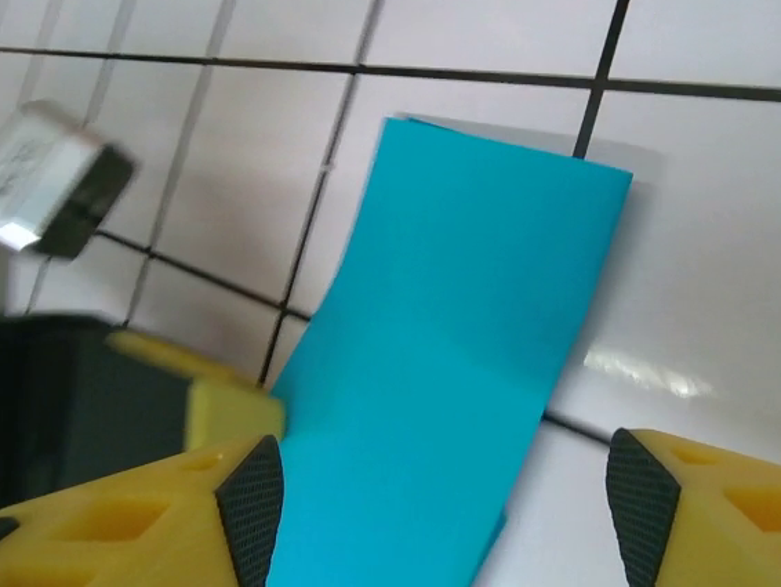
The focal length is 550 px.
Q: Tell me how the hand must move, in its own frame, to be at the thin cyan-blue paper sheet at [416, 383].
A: Left by 0.3 inches, down by 1.7 inches and forward by 2.9 inches.
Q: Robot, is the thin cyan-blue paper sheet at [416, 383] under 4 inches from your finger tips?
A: Yes.
